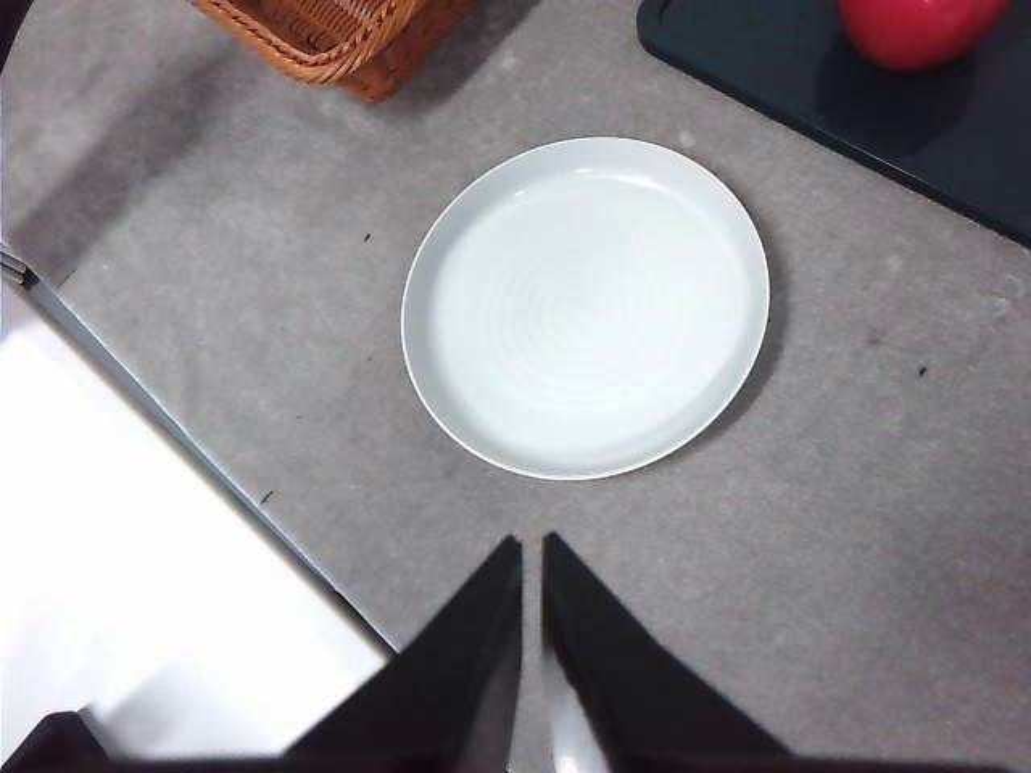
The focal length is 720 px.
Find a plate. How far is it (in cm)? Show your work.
Location: (583, 308)
Endpoints: (401, 308), (769, 308)
Apparent size = 769 - 401 = 368 px
Actual size ≈ 18.6 cm
Depth = focal length × actual size / apparent size = 720 × 18.6 / 368 = 36.4 cm
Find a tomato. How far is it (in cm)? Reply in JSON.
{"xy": [919, 26], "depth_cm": 32.9}
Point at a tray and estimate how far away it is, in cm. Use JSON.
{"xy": [806, 82], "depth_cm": 38.4}
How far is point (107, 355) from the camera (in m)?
0.451
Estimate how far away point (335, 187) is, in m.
0.444
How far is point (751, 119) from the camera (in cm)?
39.0
